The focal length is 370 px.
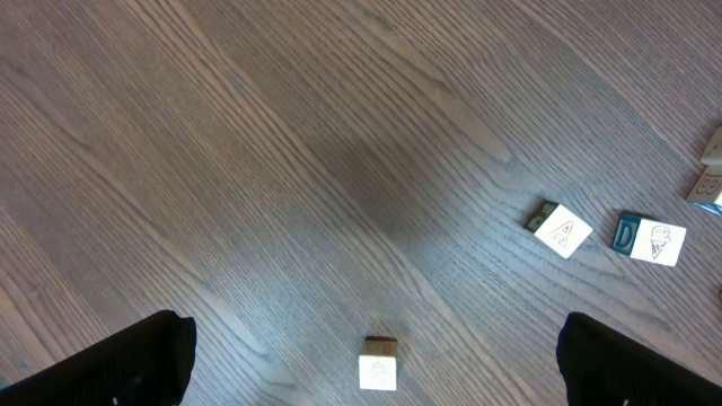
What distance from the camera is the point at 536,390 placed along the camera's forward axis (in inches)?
12.29

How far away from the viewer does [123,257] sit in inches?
14.24

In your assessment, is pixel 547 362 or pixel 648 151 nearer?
pixel 648 151

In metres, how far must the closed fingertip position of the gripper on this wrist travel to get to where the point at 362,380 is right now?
0.239

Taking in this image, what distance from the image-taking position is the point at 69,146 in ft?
1.179

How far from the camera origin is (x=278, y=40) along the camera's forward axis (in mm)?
318

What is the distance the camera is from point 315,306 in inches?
13.20

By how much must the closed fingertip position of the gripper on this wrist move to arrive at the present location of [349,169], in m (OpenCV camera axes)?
(-0.011, -0.063, 0.223)

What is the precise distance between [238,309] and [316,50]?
0.248 metres

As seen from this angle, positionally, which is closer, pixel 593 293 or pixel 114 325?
pixel 593 293

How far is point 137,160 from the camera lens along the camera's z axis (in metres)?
0.349

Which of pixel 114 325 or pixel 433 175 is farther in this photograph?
pixel 114 325

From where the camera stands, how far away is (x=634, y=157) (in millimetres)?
283

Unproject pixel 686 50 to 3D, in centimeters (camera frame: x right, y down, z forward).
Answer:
(24.2, -11.5, 27.1)

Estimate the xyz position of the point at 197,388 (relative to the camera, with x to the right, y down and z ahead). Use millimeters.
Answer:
(-165, 185, 363)

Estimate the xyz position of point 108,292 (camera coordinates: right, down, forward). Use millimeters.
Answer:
(-258, 90, 368)

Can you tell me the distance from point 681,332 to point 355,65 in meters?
0.342

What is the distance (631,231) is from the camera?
26.7 centimetres

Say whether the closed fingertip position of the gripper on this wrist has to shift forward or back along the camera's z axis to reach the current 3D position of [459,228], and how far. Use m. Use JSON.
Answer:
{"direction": "forward", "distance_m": 0.213}

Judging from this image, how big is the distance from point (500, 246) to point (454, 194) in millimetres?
58

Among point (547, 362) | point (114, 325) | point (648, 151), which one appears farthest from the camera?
point (114, 325)

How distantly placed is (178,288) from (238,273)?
0.066 metres

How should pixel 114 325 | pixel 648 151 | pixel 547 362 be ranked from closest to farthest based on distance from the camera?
pixel 648 151, pixel 547 362, pixel 114 325

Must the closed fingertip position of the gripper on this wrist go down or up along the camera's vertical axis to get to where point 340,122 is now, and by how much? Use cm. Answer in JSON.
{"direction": "up", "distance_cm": 10.4}

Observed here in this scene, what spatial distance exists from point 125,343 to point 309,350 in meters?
0.288

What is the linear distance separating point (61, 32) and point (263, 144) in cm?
23.2

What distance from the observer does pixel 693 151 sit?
27.7 centimetres
